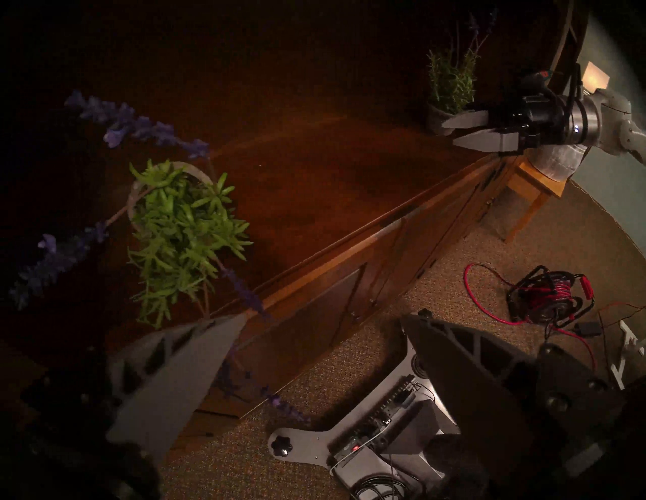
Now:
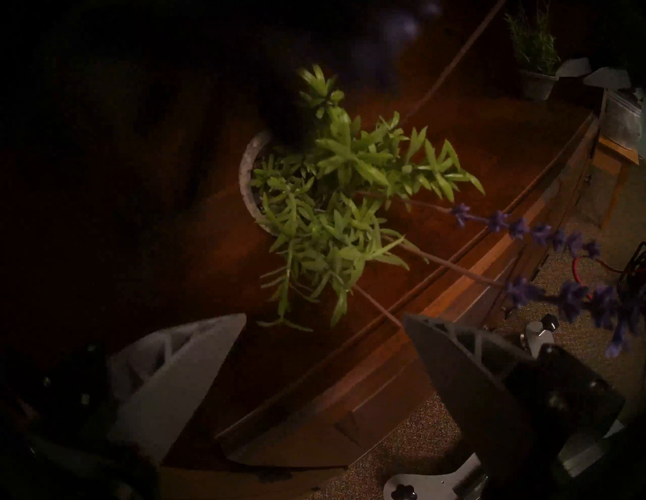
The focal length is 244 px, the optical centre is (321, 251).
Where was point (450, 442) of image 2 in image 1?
[330, 404]
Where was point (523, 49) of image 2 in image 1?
[438, 87]
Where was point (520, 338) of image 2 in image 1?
[401, 324]
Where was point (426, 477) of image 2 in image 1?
[304, 432]
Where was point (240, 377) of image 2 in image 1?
[128, 337]
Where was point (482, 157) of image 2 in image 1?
[346, 192]
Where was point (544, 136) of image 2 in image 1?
[414, 177]
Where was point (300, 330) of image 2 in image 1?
[169, 311]
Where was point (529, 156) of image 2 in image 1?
[385, 196]
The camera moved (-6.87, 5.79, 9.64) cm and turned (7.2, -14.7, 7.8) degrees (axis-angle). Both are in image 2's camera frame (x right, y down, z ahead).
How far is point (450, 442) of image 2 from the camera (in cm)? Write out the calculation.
Same point in image 1: (330, 404)
Lens distortion: too large to triangulate
Depth by eye ≈ 62.9 cm
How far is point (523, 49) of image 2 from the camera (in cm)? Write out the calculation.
Same point in image 1: (438, 87)
Lens distortion: too large to triangulate
Depth by eye ≈ 33.9 cm
